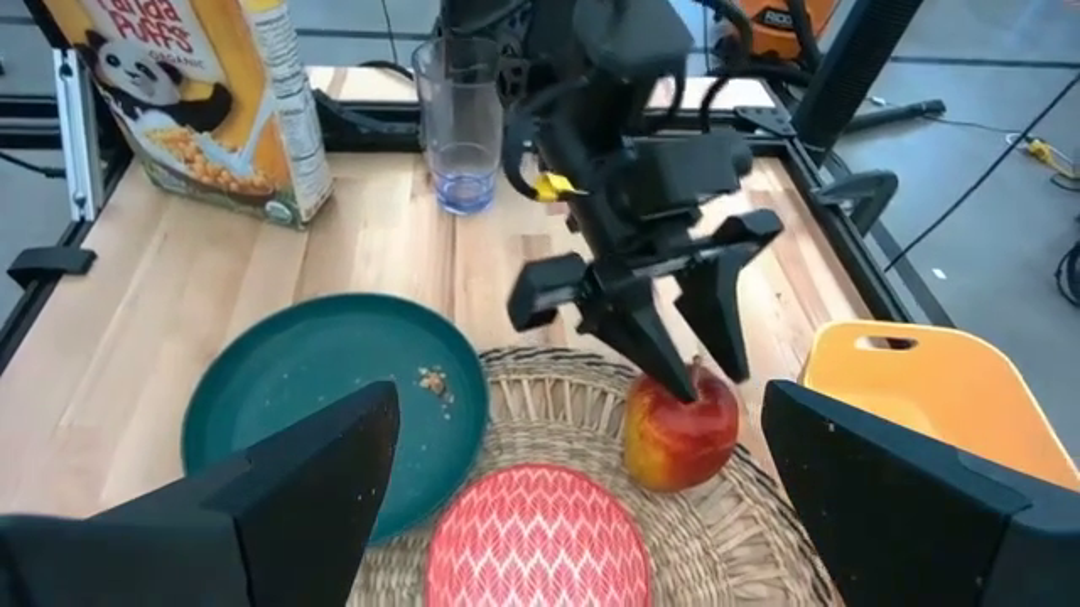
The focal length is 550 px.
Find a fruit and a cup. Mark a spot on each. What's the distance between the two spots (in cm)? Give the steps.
Fruit: pixel (680, 435), depth: about 32.5 cm
Cup: pixel (456, 64), depth: about 45.4 cm
Gap across the image: about 31.9 cm
Depth gap = 45.4 - 32.5 = 12.9 cm
Straight-line distance = sqrt(gap across the image^2 + depth gap^2) = sqrt(31.9^2 + 12.9^2) = 34.4 cm
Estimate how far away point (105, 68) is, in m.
0.430
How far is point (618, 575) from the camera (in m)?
0.290
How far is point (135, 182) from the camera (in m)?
0.536
